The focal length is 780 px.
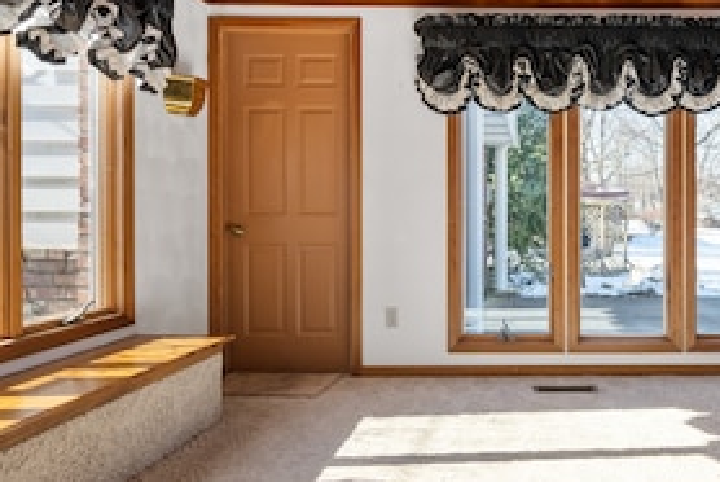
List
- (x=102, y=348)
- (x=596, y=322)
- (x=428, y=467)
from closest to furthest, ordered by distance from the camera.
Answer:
1. (x=428, y=467)
2. (x=102, y=348)
3. (x=596, y=322)

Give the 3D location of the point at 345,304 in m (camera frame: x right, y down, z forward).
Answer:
(-0.05, 0.40, 5.08)

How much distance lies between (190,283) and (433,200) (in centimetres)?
154

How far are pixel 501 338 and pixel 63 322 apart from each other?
2.42 metres

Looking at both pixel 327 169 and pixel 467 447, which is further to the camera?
pixel 327 169

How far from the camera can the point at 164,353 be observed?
3.85m

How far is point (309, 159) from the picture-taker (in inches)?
200

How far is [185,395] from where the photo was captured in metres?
3.83

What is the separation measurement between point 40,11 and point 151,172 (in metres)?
1.36

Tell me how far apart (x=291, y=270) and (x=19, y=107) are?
1.95m

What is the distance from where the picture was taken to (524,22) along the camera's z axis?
456 cm

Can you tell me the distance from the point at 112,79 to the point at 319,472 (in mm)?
2146

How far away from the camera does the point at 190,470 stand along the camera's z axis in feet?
11.3

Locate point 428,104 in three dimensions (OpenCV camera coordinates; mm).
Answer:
(435, -829, 4728)

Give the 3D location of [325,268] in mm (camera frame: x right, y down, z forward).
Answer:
(-182, 168, 5098)

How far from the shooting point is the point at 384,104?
4.94 m

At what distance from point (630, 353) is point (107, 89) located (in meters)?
3.33

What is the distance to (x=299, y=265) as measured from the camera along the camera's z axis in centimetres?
514

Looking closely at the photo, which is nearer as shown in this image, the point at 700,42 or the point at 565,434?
the point at 565,434

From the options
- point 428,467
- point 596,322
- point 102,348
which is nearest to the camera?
point 428,467

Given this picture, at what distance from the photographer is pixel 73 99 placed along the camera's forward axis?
13.4ft

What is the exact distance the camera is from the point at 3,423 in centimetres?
274

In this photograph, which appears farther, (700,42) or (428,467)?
(700,42)
